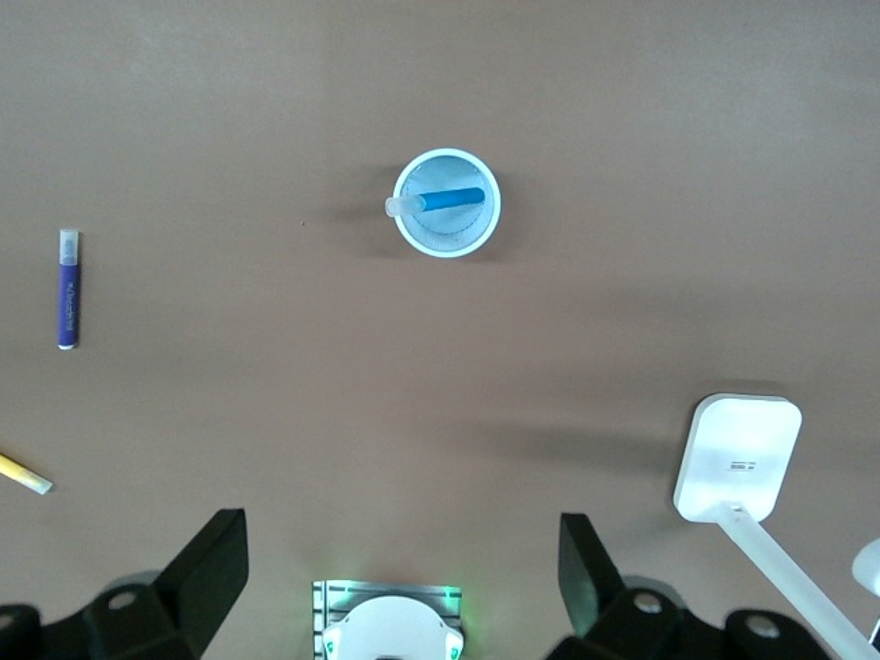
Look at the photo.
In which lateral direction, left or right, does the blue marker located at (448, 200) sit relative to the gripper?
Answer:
Right
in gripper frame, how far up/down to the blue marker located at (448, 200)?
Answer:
Up 142 millimetres
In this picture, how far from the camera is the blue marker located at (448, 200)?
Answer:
484 millimetres
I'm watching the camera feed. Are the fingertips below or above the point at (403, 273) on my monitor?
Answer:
Below
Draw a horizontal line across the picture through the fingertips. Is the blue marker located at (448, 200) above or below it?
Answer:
Above
